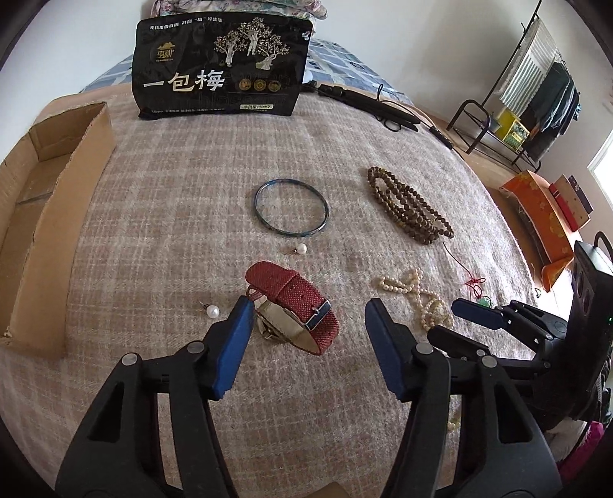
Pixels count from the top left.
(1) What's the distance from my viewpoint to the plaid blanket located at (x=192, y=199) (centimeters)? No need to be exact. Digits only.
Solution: 19
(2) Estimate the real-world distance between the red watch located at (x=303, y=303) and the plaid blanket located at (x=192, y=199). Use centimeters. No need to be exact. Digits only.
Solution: 14
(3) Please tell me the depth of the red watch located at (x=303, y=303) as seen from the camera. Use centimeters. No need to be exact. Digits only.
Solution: 11
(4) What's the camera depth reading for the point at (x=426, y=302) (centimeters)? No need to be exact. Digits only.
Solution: 20
